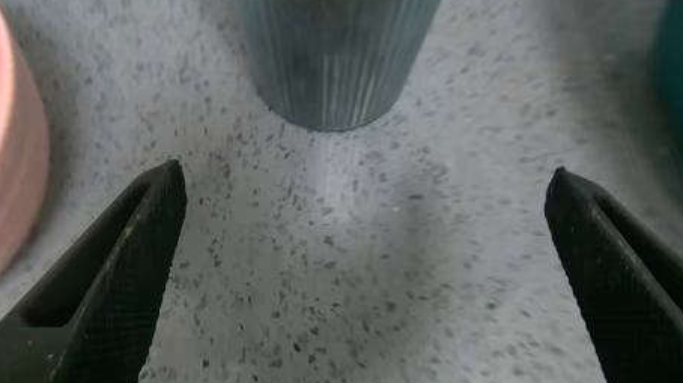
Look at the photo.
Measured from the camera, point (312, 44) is 6.3 inches away.
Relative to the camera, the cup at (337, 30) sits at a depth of 6.0 inches.
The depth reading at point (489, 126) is 8.6 inches.
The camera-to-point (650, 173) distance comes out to 8.5 inches.
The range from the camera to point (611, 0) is 9.9 inches.
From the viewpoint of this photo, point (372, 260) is 7.5 inches away.
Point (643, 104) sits 9.0 inches from the camera.
